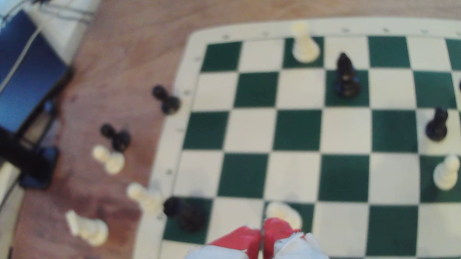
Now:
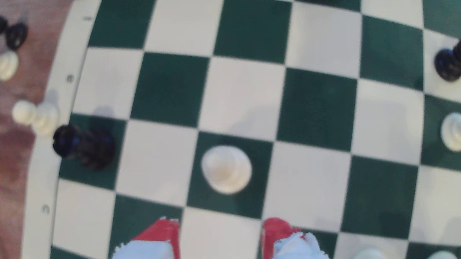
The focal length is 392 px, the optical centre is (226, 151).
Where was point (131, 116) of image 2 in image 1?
[217, 195]
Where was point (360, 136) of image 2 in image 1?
[374, 191]
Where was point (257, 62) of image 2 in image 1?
[301, 152]
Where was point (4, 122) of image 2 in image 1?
[114, 204]
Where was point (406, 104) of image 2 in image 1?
[406, 164]
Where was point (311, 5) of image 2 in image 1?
[335, 109]
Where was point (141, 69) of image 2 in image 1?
[223, 164]
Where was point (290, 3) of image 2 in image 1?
[321, 110]
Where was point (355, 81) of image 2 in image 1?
[368, 155]
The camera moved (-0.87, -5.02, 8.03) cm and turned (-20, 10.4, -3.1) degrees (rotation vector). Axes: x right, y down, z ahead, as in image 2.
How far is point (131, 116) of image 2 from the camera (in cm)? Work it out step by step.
Same point in image 1: (217, 195)
Lens distortion: small
With the camera's turn undone = (217, 195) rotated by (20, -10.4, 3.1) degrees = (144, 53)
Disparity in y = 53 - 116 = -63 px
Pixels from centre = 53 - 151 = -98 px
Depth = (focal length * move down - pixels from centre * move ahead) / disparity = (392 * (-5.02) - (-98) * 8.03) / (-63) = (-1967.84 - (-786.94)) / (-63) = -1180.9 / (-63) = 18.7 cm
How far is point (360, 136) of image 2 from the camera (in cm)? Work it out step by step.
Same point in image 1: (374, 191)
Lens distortion: too large to triangulate
Estimated depth ≈ 17.7 cm
